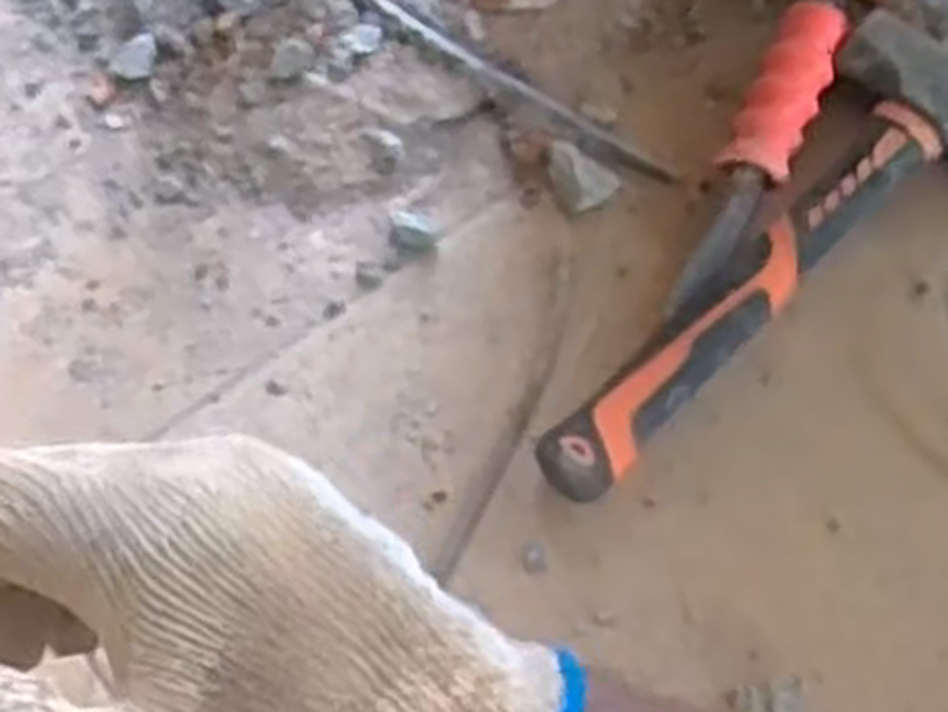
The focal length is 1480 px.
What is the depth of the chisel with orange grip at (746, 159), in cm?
72.0
